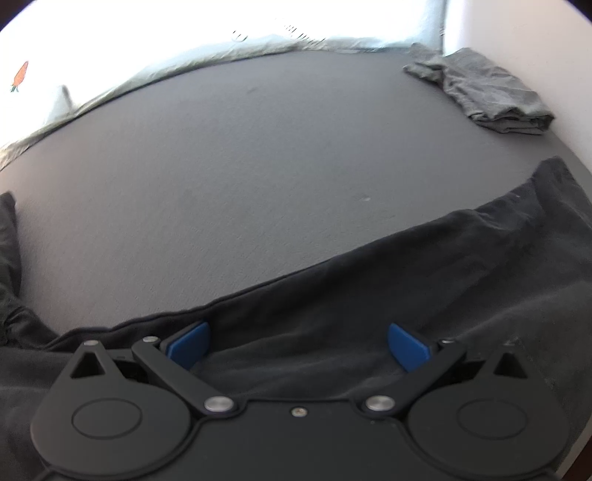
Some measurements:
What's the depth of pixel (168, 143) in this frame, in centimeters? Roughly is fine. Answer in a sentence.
The distance from the camera to pixel (168, 143) is 30 centimeters.

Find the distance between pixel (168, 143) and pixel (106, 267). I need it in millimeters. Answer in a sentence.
The distance separating pixel (168, 143) and pixel (106, 267) is roughly 180 millimeters.

